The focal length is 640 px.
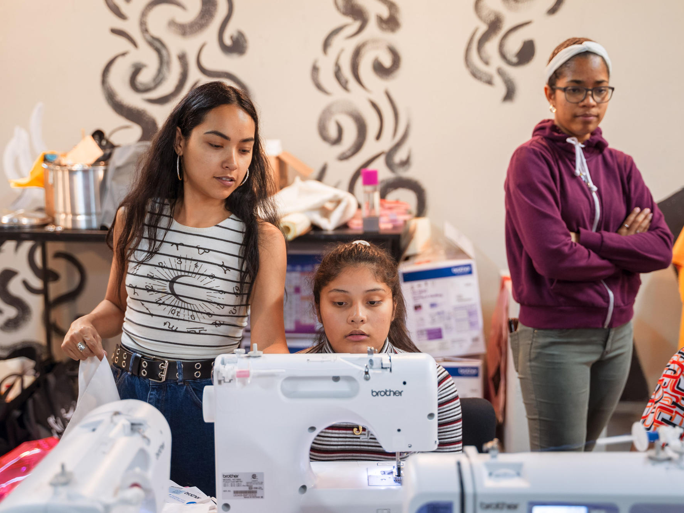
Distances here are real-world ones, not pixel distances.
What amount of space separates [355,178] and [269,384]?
2.25m

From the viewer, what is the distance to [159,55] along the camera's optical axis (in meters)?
3.17

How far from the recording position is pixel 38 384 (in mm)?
2727

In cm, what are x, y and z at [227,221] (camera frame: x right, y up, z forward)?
(-26, 8, 145)

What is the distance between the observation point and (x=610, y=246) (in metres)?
1.78

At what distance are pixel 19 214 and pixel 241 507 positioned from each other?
2.40 metres

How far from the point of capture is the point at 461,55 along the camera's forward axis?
303 cm

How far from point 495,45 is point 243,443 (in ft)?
8.25

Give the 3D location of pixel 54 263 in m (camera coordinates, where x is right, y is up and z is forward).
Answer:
(-1.54, -0.04, 3.41)

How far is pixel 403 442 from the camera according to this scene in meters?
1.05

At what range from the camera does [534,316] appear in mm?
1845

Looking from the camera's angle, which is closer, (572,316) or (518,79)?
(572,316)

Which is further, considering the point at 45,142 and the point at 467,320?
the point at 45,142

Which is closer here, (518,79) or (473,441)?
(473,441)

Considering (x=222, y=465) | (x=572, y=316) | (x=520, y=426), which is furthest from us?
(x=520, y=426)

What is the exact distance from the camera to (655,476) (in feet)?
2.70

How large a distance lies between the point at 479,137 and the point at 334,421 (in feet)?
7.56

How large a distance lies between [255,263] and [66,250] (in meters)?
2.36

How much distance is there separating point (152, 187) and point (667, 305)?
2616 mm

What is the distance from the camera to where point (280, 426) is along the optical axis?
1.02 m

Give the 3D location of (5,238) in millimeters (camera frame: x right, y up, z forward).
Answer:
(-1515, 83, 2880)

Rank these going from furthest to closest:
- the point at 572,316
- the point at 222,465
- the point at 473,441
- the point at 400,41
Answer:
the point at 400,41 > the point at 572,316 > the point at 473,441 > the point at 222,465

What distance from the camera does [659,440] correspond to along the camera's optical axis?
2.86 feet
